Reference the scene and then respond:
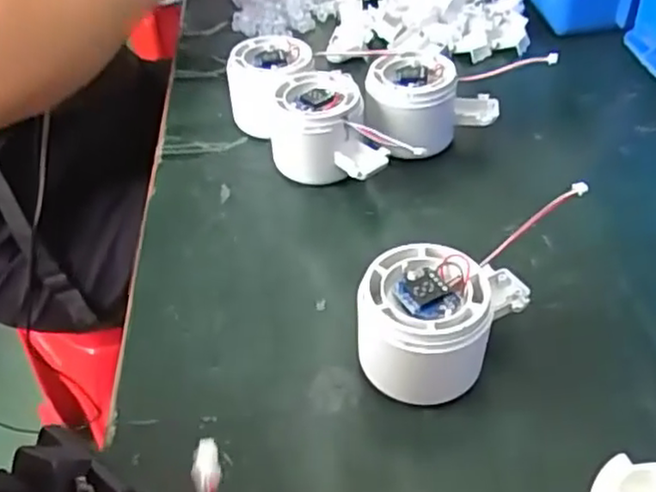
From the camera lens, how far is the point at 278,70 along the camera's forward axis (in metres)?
0.450

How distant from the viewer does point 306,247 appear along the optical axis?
0.403 metres

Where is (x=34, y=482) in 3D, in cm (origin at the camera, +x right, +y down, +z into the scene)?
(-10.0, 8.1, 23.5)

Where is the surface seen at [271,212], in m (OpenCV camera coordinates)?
(-0.035, -0.021, 0.427)

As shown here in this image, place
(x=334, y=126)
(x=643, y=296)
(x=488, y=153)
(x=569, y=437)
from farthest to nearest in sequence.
(x=488, y=153)
(x=334, y=126)
(x=643, y=296)
(x=569, y=437)

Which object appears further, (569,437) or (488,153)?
(488,153)

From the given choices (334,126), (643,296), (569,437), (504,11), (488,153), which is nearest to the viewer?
(569,437)

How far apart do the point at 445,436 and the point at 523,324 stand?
71 millimetres

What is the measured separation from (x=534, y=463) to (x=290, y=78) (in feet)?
0.887

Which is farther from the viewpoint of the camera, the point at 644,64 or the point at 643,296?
the point at 644,64

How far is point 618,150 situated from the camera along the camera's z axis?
457mm

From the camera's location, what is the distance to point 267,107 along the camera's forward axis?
0.428 meters

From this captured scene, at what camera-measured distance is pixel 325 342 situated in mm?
338

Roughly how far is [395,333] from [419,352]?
0.51 inches

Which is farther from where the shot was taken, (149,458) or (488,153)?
(488,153)

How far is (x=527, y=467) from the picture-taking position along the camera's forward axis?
290 millimetres

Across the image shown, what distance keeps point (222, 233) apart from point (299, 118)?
0.275 ft

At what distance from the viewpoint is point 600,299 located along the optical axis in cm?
35.7

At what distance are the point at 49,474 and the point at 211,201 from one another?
0.223 m

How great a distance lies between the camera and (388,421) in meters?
0.310

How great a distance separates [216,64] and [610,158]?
1.000ft

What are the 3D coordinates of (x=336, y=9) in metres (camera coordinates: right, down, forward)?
(0.007, -0.205, 0.596)

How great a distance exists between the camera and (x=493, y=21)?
0.568 m
